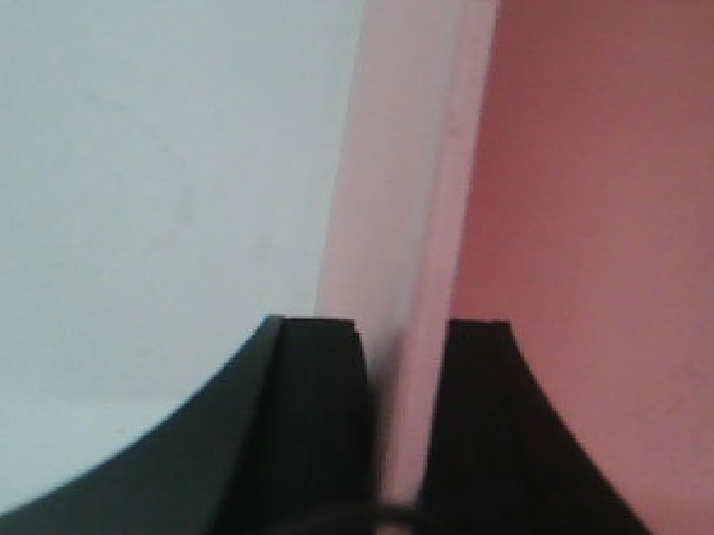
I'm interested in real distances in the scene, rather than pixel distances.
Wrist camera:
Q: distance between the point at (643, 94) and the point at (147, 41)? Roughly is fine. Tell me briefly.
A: Roughly 144 millimetres.
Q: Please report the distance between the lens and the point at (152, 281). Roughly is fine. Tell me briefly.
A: Approximately 253 millimetres.
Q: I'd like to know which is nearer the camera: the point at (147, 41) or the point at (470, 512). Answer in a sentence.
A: The point at (470, 512) is closer to the camera.
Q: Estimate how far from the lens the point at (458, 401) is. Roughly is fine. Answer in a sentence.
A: The depth is 95 millimetres.
